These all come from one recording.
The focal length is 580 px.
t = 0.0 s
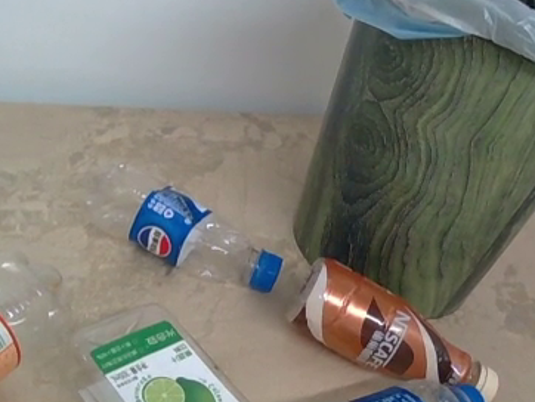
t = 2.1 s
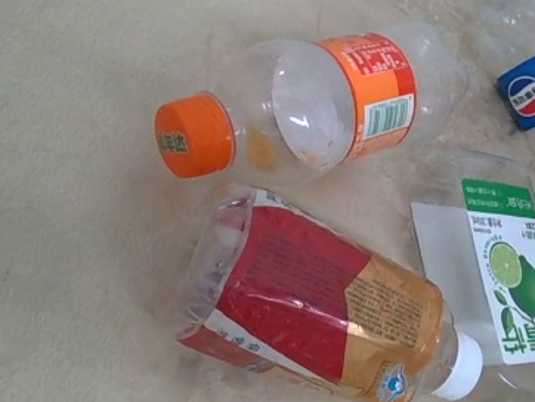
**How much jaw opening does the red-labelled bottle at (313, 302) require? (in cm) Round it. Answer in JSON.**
{"estimate_cm": 5}

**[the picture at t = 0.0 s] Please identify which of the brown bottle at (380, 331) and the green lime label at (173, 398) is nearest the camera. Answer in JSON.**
{"estimate": "green lime label"}

